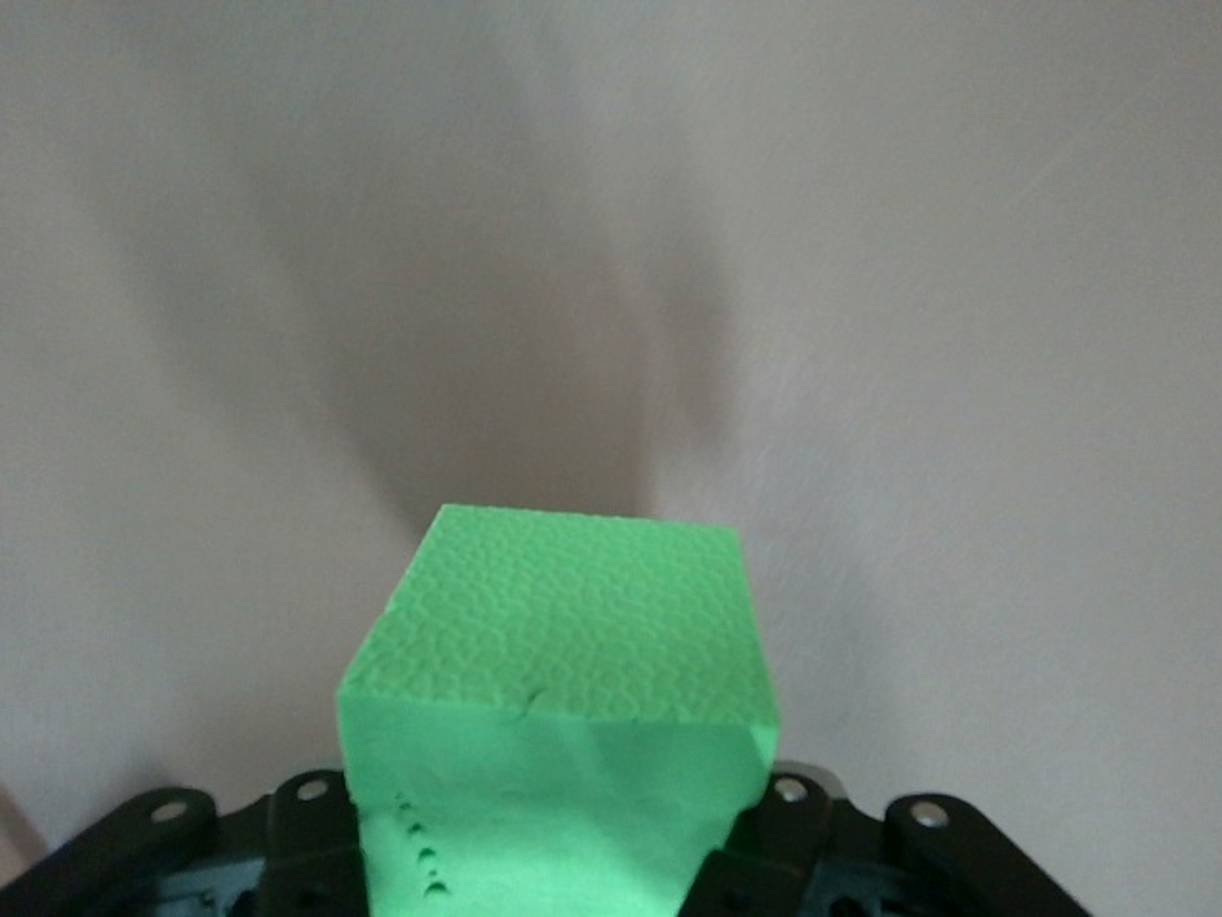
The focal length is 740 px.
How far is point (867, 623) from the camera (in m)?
0.215
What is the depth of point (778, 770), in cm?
12.1
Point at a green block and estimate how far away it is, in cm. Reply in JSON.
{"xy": [558, 705], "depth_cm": 9.8}
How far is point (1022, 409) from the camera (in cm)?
19.3
